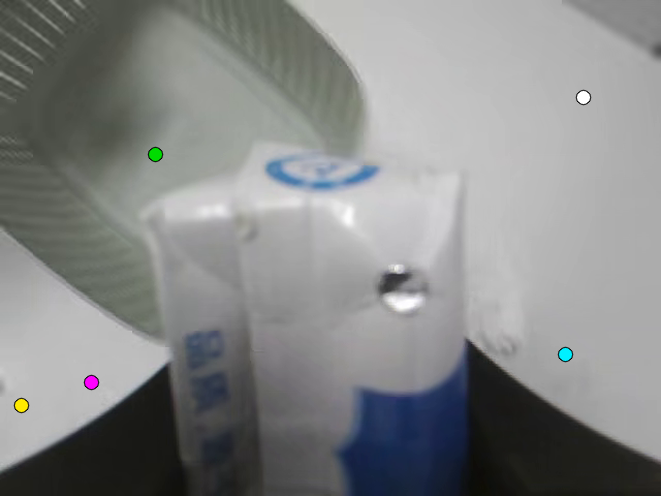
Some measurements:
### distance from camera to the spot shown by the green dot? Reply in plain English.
Its depth is about 36.2 centimeters.

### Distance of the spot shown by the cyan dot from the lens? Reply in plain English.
It's roughly 33.5 centimeters from the lens.

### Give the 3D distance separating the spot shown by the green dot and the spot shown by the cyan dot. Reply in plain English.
Roughly 31.1 centimeters in a straight line.

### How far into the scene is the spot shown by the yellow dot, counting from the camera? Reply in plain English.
Looks like 35.4 centimeters.

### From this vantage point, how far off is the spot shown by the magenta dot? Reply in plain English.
35.2 centimeters or so.

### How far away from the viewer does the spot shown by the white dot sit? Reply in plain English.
About 35.1 centimeters from the camera.

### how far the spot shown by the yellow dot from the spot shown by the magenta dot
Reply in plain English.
About 5.2 centimeters apart.

